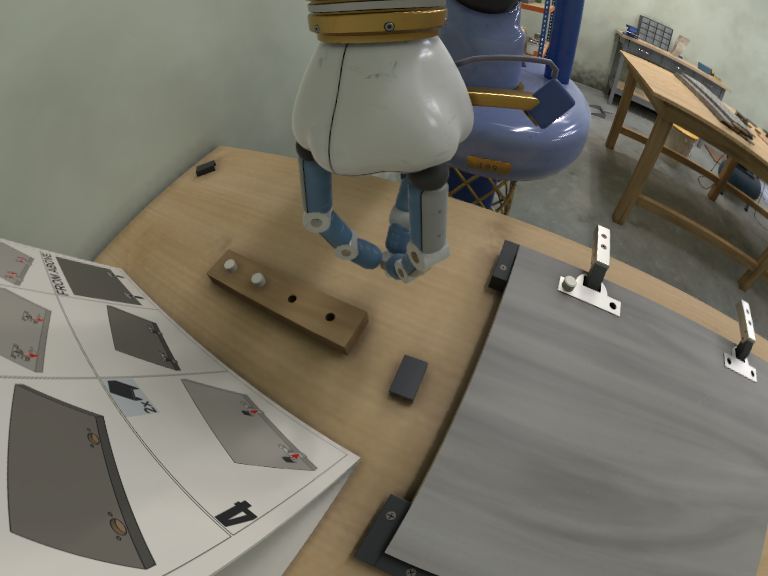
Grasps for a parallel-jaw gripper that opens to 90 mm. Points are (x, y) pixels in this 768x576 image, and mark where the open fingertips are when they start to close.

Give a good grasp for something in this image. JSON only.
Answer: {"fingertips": [[384, 371], [432, 389]]}

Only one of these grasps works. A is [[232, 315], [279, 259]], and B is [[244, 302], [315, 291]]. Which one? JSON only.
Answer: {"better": "A", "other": "too_narrow"}

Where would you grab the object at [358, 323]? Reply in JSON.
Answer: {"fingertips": [[260, 321], [296, 275]]}

